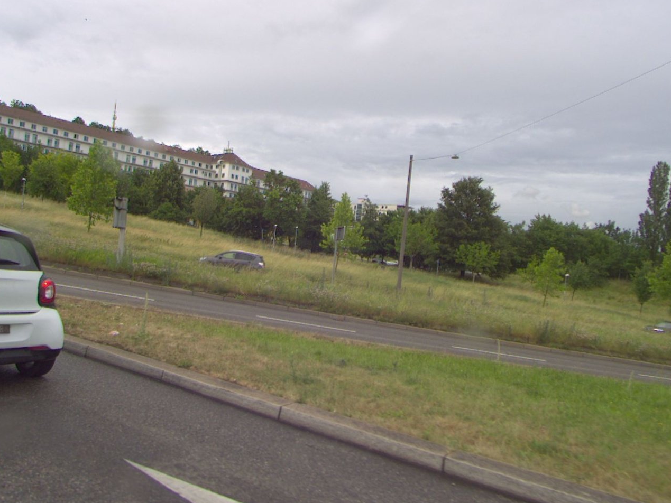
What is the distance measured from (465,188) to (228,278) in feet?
200

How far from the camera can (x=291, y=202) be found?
77556 mm

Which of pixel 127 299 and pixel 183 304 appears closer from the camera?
pixel 127 299

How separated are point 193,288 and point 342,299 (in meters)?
5.70

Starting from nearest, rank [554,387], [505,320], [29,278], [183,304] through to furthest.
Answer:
[29,278] → [554,387] → [183,304] → [505,320]

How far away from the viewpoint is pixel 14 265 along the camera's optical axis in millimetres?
4646

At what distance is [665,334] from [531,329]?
29.1 ft

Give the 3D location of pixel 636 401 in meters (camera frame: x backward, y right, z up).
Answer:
(-9.04, 5.03, -2.43)

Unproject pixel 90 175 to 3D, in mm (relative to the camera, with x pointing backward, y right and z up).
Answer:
(-40240, -19388, 5830)

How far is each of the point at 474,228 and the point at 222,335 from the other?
70.1m

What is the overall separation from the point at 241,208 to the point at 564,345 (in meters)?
63.9

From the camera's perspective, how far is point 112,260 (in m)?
19.0

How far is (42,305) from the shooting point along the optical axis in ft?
16.1

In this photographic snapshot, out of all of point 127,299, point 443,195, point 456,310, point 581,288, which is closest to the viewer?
point 127,299

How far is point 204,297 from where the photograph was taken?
60.9 feet

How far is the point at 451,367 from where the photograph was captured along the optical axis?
973 centimetres

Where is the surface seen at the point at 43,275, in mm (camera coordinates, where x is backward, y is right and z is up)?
(-4923, -2851, -220)

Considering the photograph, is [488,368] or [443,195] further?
[443,195]

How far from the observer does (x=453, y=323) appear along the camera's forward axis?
66.7ft

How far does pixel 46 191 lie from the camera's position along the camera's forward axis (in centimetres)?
7098

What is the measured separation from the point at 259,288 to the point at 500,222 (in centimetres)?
6280

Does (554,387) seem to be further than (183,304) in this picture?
No

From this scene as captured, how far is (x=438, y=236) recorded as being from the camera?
78.1 metres
